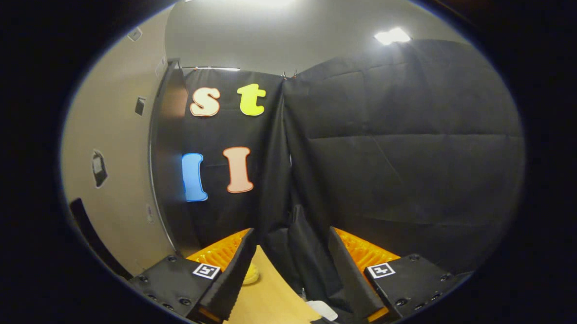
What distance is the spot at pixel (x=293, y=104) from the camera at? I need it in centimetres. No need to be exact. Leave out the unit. 87
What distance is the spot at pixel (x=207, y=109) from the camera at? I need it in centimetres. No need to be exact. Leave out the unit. 74
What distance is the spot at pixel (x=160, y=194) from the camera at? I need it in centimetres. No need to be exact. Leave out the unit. 25
